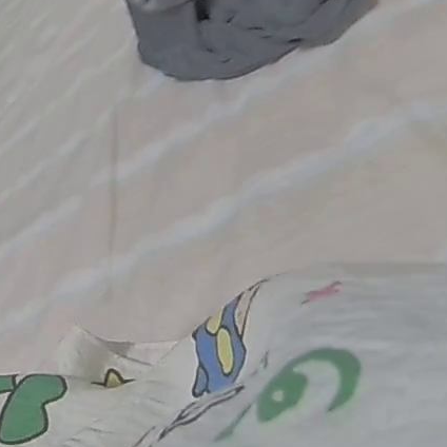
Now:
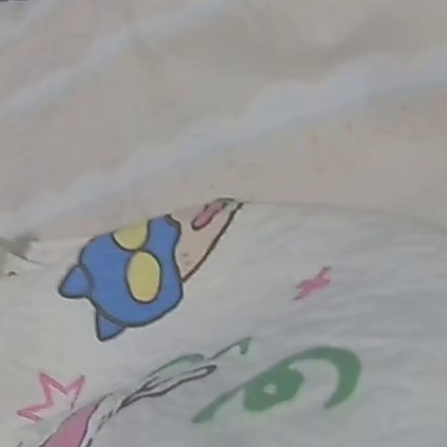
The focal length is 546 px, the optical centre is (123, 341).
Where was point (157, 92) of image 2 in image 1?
out of view
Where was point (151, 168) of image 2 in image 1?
out of view
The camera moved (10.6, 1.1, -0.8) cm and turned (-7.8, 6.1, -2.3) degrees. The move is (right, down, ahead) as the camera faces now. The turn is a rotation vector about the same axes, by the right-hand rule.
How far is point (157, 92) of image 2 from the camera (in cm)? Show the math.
In image 1: out of view, so can't triangulate
Depth by eye ≈ 20.6 cm
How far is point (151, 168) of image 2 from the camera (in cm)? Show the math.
In image 1: out of view, so can't triangulate
Depth by eye ≈ 19.7 cm
